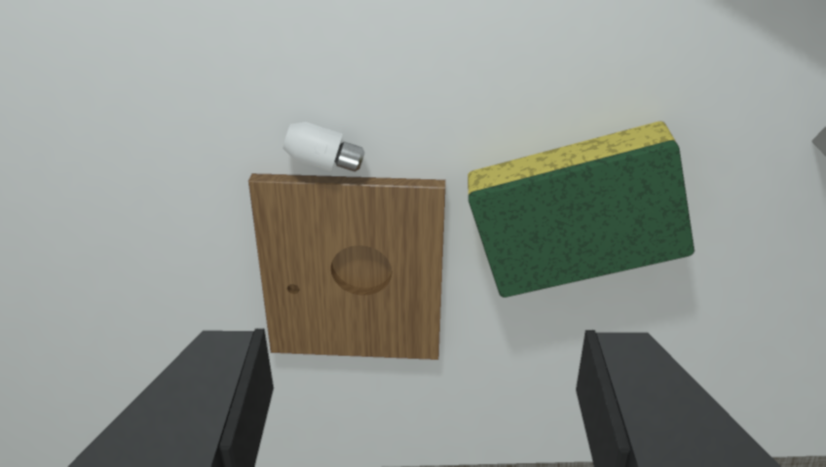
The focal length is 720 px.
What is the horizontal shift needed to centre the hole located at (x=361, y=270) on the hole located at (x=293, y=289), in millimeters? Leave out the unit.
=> 44
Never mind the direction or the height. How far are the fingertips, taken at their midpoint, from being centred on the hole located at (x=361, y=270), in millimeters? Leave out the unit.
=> 181
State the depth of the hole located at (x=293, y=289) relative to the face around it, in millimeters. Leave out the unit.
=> 4
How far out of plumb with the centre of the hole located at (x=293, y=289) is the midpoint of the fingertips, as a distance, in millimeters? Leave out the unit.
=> 209
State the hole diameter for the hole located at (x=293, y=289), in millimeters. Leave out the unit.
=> 8
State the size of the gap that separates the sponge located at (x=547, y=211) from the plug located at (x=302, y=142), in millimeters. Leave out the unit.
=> 57
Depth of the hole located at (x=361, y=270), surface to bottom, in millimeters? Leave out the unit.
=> 7
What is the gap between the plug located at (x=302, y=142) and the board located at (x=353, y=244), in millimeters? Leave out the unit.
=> 9
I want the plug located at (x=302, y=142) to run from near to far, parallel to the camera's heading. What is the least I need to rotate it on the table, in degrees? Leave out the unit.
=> 76
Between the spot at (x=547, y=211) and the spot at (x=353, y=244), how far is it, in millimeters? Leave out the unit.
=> 113
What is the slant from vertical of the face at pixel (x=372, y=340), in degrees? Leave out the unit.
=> 90
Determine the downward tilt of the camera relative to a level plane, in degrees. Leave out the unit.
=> 57
